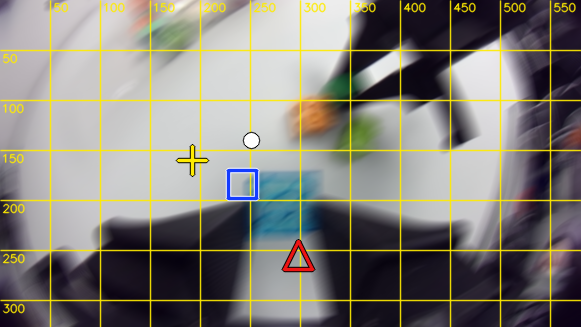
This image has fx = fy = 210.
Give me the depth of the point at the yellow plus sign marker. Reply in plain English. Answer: Somewhere near 0.189 metres.
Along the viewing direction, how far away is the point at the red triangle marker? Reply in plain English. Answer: The camera is 0.173 metres from the point at the red triangle marker.
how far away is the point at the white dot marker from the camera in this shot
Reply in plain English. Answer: 0.194 metres.
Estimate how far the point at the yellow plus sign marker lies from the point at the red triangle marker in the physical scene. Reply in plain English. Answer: roughly 0.137 metres
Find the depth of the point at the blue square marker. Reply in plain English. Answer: It's about 0.186 metres away.
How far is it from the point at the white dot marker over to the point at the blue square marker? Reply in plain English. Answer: I get 0.043 metres.
